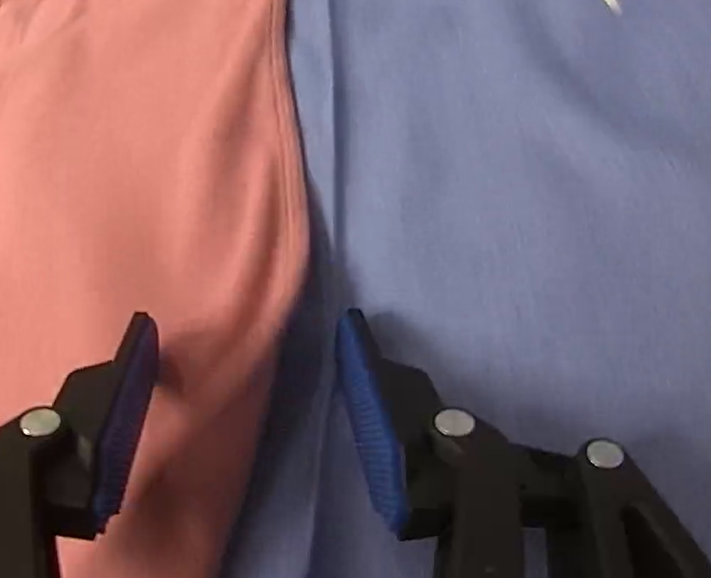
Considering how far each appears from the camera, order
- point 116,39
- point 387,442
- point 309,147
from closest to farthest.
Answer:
1. point 387,442
2. point 309,147
3. point 116,39

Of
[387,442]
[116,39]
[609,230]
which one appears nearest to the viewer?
[387,442]

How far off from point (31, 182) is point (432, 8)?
0.172 m

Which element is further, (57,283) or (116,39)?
(116,39)

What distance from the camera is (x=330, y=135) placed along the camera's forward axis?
0.488 feet

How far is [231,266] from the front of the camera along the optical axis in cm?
13.8

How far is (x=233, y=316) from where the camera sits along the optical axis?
0.429ft

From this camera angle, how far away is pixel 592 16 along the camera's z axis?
13.8cm

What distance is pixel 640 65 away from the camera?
0.127 meters

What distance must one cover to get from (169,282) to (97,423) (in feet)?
0.234

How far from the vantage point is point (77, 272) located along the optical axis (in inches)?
6.05

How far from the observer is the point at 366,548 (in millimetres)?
107

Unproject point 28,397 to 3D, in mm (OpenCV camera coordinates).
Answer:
(-101, 40, 142)

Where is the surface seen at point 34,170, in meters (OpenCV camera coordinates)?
(-0.133, -0.046, 0.184)

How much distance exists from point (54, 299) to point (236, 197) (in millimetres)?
72

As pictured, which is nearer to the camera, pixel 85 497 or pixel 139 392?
pixel 85 497

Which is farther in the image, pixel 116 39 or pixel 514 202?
pixel 116 39

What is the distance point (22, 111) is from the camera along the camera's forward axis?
206 millimetres

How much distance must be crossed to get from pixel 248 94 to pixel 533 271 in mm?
108

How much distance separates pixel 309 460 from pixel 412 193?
0.071m

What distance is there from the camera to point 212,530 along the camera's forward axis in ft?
0.371

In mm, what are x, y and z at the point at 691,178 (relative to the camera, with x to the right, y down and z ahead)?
(89, -22, 113)

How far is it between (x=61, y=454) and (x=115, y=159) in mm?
132
